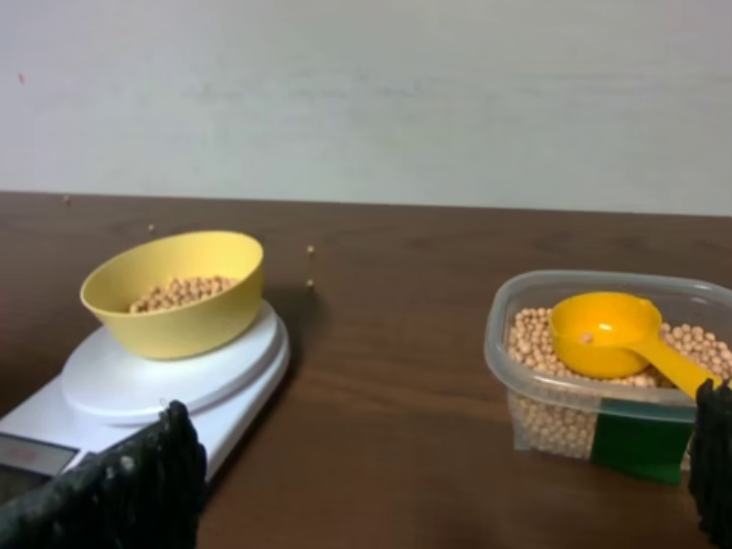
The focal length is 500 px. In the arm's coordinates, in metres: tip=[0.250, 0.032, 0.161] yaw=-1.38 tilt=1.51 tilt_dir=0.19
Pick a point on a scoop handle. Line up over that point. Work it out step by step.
Scoop handle: at (687, 374)
Where the gripper would land: below the picture
Offset right in the picture ≈ 0.120 m
Offset up in the picture ≈ 0.122 m
Picture right, in the arm's axes = (cos(yaw), sin(yaw)) = (cos(-1.38), sin(-1.38)) = (0.190, -0.982)
Picture up, in the arm's axes = (-sin(yaw), cos(yaw)) = (0.982, 0.190)
Move = offset right · picture right + offset up · picture up = 0.120 · (0.190, -0.982) + 0.122 · (0.982, 0.190) = (0.143, -0.095) m
Goal = tip + move = (0.250, 0.032) + (0.143, -0.095) = (0.393, -0.063) m
Distance to move = √(0.143² + (-0.095)²) = 0.172 m
Lined up before moving (within 0.02 m)? 0.172 ≥ 0.02, so no
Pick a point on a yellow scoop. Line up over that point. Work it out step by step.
Yellow scoop: at (606, 322)
Where the gripper would land: below the picture
Offset right in the picture ≈ 0.104 m
Offset up in the picture ≈ 0.195 m
Picture right, in the arm's axes = (cos(yaw), sin(yaw)) = (cos(-1.38), sin(-1.38)) = (0.190, -0.982)
Picture up, in the arm's axes = (-sin(yaw), cos(yaw)) = (0.982, 0.190)
Move = offset right · picture right + offset up · picture up = 0.104 · (0.190, -0.982) + 0.195 · (0.982, 0.190) = (0.211, -0.065) m
Goal = tip + move = (0.250, 0.032) + (0.211, -0.065) = (0.461, -0.033) m
Distance to move = √(0.211² + (-0.065)²) = 0.221 m
Lined up before moving (within 0.02 m)? 0.221 ≥ 0.02, so no
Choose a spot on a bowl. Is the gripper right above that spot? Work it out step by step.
Bowl: at (179, 333)
Where the gripper would land: below the picture
Offset right in the picture ≈ -0.162 m
Offset up in the picture ≈ 0.181 m
Picture right, in the arm's axes = (cos(yaw), sin(yaw)) = (cos(-1.38), sin(-1.38)) = (0.190, -0.982)
Picture up, in the arm's axes = (-sin(yaw), cos(yaw)) = (0.982, 0.190)
Move = offset right · picture right + offset up · picture up = -0.162 · (0.190, -0.982) + 0.181 · (0.982, 0.190) = (0.147, 0.193) m
Goal = tip + move = (0.250, 0.032) + (0.147, 0.193) = (0.397, 0.225) m
Distance to move = √(0.147² + 0.193²) = 0.243 m
Lined up (within 0.02 m)? 0.243 ≥ 0.02, so no
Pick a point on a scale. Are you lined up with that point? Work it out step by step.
Scale: at (107, 397)
Where the gripper would land: below the picture
Offset right in the picture ≈ -0.205 m
Offset up in the picture ≈ 0.159 m
Picture right, in the arm's axes = (cos(yaw), sin(yaw)) = (cos(-1.38), sin(-1.38)) = (0.190, -0.982)
Picture up, in the arm's axes = (-sin(yaw), cos(yaw)) = (0.982, 0.190)
Move = offset right · picture right + offset up · picture up = -0.205 · (0.190, -0.982) + 0.159 · (0.982, 0.190) = (0.117, 0.232) m
Goal = tip + move = (0.250, 0.032) + (0.117, 0.232) = (0.367, 0.264) m
Distance to move = √(0.117² + 0.232²) = 0.260 m
Lined up (within 0.02 m)? 0.260 ≥ 0.02, so no
